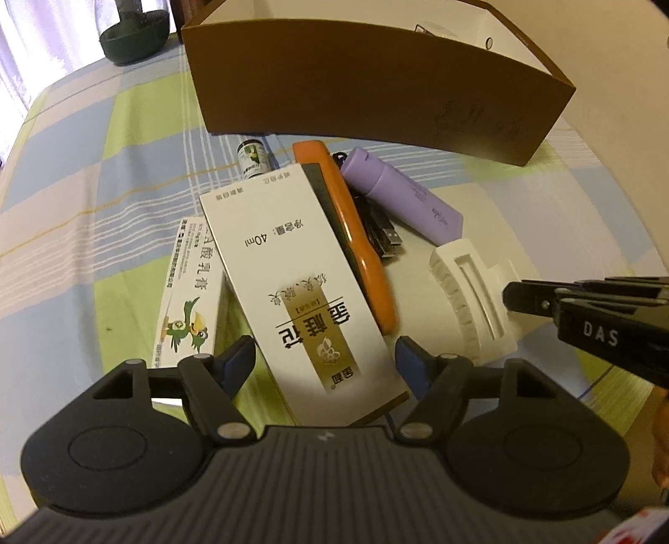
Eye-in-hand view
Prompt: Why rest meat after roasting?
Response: Resting lets the juices settle back through the meat so it stays moist when cut.

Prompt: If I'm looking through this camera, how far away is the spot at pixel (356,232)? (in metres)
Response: about 0.185 m

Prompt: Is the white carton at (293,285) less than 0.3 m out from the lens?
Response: yes

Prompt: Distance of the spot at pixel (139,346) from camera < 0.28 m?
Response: yes

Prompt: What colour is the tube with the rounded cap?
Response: Purple

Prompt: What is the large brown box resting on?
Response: The large brown box is resting on the checked tablecloth.

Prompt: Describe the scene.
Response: A black gripper reaches toward a cluster of small items on a checked tablecloth, including white boxes with Chinese text, an orange-handled object, a purple tube and a white plastic piece. A large brown open box sits behind them. Another black device marked DALS enters from the right, and a dark green object stands at the top left.

